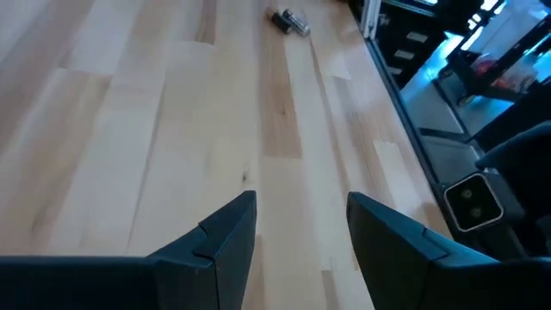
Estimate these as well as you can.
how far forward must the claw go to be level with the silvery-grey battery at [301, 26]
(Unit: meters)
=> roughly 0.331 meters
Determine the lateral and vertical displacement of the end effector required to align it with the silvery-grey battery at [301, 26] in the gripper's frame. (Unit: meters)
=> right by 0.022 meters, up by 0.096 meters
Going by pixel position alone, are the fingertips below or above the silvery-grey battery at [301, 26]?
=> below
